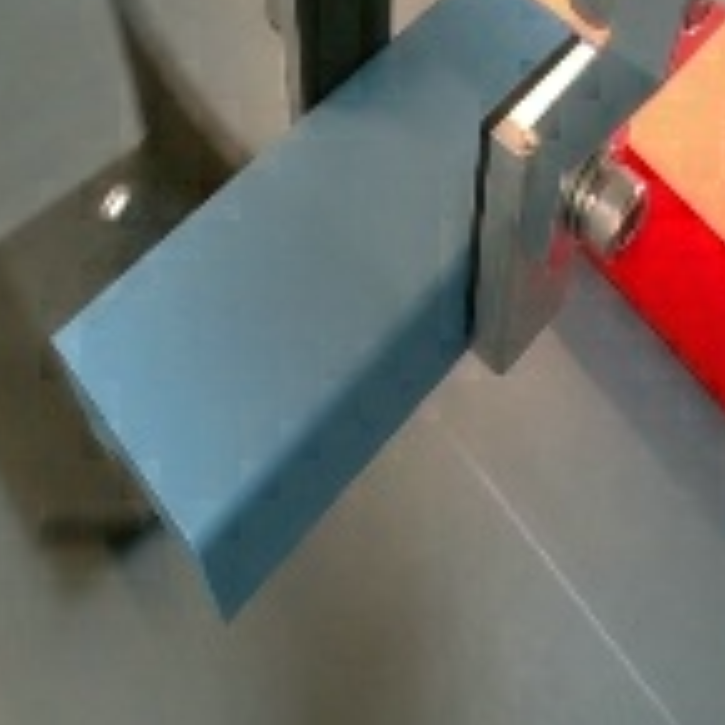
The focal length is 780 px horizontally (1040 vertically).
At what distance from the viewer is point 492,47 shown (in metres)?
0.156

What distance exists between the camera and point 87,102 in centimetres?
36.2

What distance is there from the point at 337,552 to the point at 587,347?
115mm

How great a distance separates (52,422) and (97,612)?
0.050 meters

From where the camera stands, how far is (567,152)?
0.122m

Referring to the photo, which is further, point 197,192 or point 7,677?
point 197,192

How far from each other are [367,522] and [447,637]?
1.59 inches

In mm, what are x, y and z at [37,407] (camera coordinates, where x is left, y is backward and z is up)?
(109, -265, -11)

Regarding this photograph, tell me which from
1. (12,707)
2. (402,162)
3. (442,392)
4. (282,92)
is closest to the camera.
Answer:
(402,162)

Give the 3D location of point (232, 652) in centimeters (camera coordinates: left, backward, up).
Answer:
(4.1, -24.9, -7.0)

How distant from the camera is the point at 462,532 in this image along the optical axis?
10.49 inches

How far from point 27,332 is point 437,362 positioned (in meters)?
0.199

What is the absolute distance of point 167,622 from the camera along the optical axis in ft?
0.833

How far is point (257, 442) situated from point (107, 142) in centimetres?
26.1

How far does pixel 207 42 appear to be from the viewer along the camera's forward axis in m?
0.380

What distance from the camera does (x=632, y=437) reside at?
0.282m

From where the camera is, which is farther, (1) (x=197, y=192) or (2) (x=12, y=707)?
(1) (x=197, y=192)

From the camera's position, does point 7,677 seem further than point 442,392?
No

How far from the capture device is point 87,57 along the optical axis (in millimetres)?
375

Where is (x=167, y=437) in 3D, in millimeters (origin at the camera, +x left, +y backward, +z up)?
(30, -123, -9)

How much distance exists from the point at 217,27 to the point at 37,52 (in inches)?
3.37

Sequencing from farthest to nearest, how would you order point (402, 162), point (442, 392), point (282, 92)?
point (282, 92) → point (442, 392) → point (402, 162)

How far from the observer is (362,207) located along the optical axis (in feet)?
0.460
